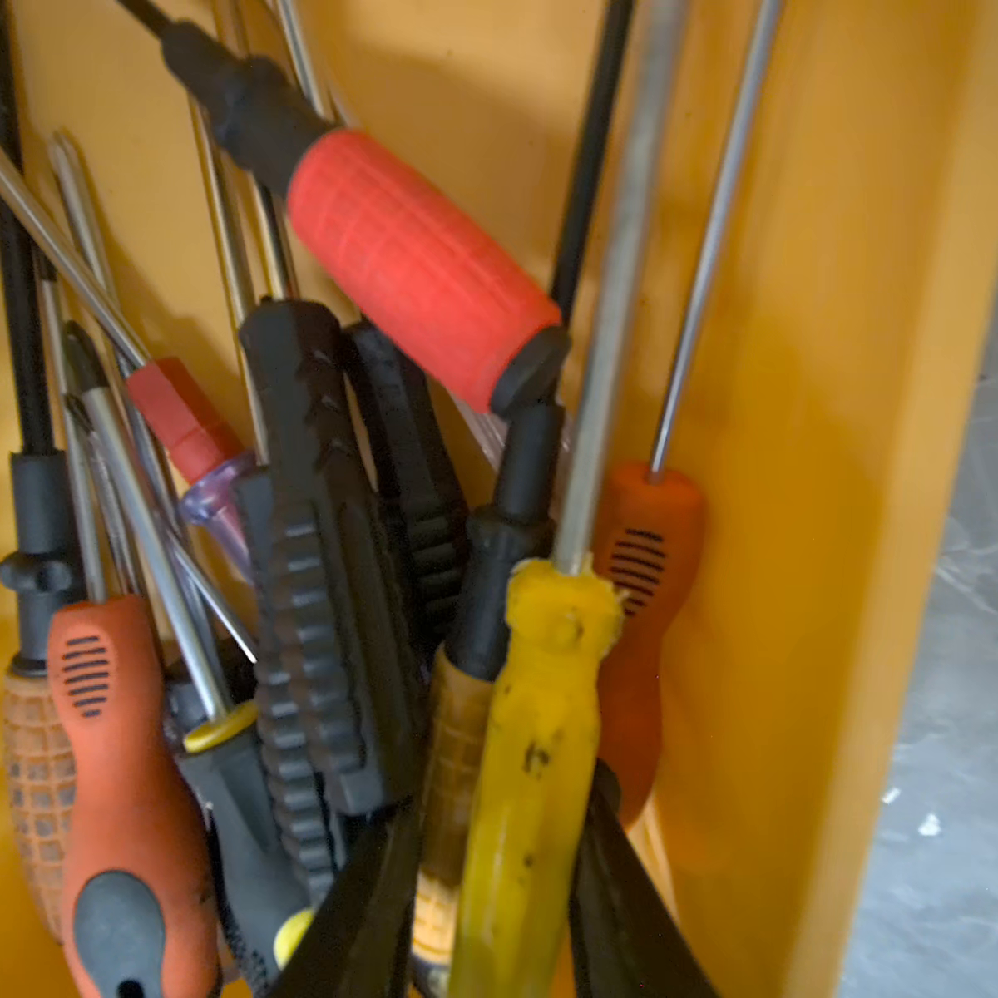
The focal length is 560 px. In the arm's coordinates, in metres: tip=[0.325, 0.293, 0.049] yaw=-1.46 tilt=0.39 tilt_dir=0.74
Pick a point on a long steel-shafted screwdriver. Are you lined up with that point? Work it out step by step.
Long steel-shafted screwdriver: at (532, 733)
Spot straight below the gripper: (478, 820)
Offset right in the image ≈ 0.011 m
Offset up in the image ≈ 0.026 m
Image right, in the arm's axes = (cos(yaw), sin(yaw)) = (cos(-1.46), sin(-1.46)) = (0.111, -0.994)
Image up, in the arm's axes = (-sin(yaw), cos(yaw)) = (0.994, 0.111)
Move = offset right × image right + offset up × image up = 0.011 × (0.111, -0.994) + 0.026 × (0.994, 0.111) = (0.027, -0.008) m
Target = tip + move = (0.325, 0.293) + (0.027, -0.008) = (0.352, 0.285) m
Distance to move = √(0.027² + (-0.008)²) = 0.028 m
Lined up (within 0.02 m)? 0.028 ≥ 0.02, so no
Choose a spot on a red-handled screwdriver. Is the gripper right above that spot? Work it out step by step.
Red-handled screwdriver: at (418, 260)
Spot straight below the gripper: (478, 820)
Offset right in the image ≈ -0.008 m
Offset up in the image ≈ 0.084 m
Image right, in the arm's axes = (cos(yaw), sin(yaw)) = (cos(-1.46), sin(-1.46)) = (0.111, -0.994)
Image up, in the arm's axes = (-sin(yaw), cos(yaw)) = (0.994, 0.111)
Move = offset right × image right + offset up × image up = -0.008 × (0.111, -0.994) + 0.084 × (0.994, 0.111) = (0.083, 0.017) m
Target = tip + move = (0.325, 0.293) + (0.083, 0.017) = (0.408, 0.310) m
Distance to move = √(0.083² + 0.017²) = 0.085 m
Lined up (within 0.02 m)? 0.085 ≥ 0.02, so no
